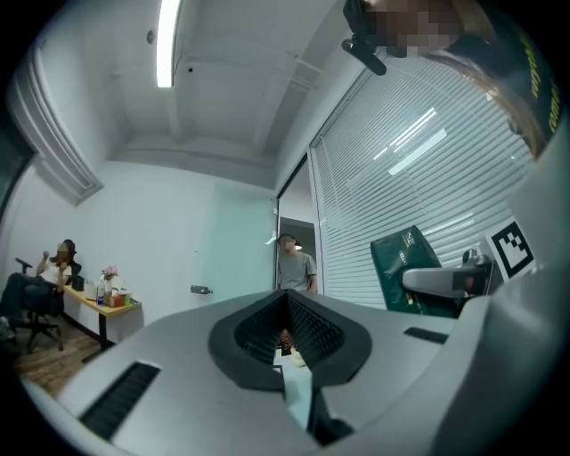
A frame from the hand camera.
- the spot at pixel 247,149 vs the spot at pixel 240,283 nearer: The spot at pixel 240,283
- the spot at pixel 193,176 to the spot at pixel 265,148 straight line: 1.45 metres
- the spot at pixel 240,283–the spot at pixel 231,196 distance: 1.12 metres
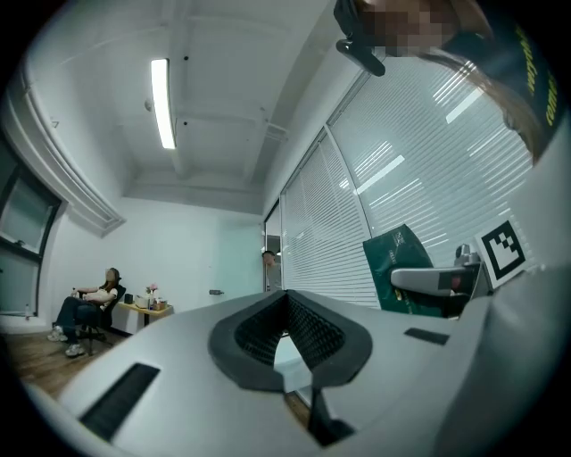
- the spot at pixel 271,249 vs the spot at pixel 293,278 nearer: The spot at pixel 293,278
- the spot at pixel 312,141 to the spot at pixel 315,194 straight line: 0.55 metres
- the spot at pixel 255,243–the spot at pixel 271,249 distance: 0.45 metres
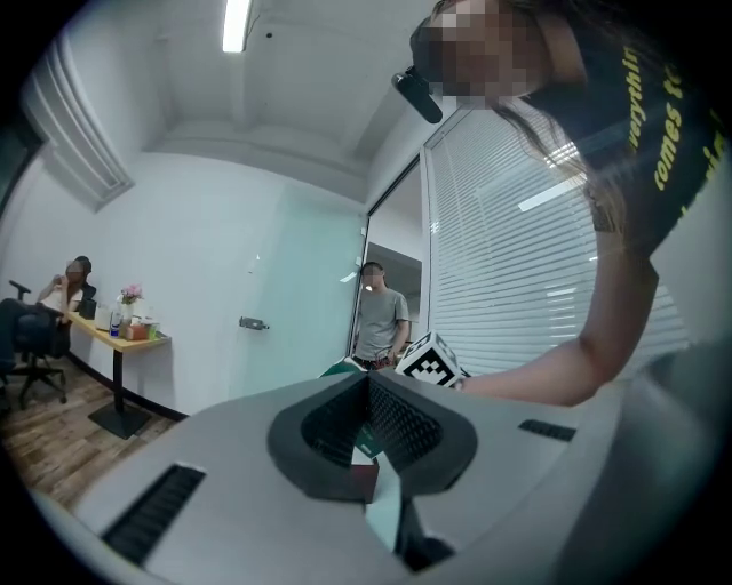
- the spot at pixel 392,267 vs the spot at pixel 246,317 nearer: The spot at pixel 246,317
- the spot at pixel 233,240 to the spot at pixel 368,270 straight line: 1.21 metres
- the spot at pixel 315,375–the spot at pixel 327,278 distance: 0.83 metres
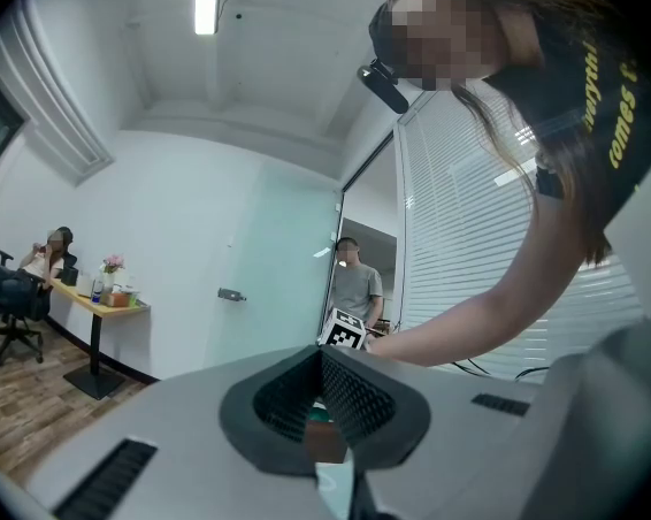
- the spot at pixel 206,230 to the spot at pixel 349,322 straight line: 1.54 metres
- the spot at pixel 331,282–the spot at pixel 268,290 distance: 0.56 metres
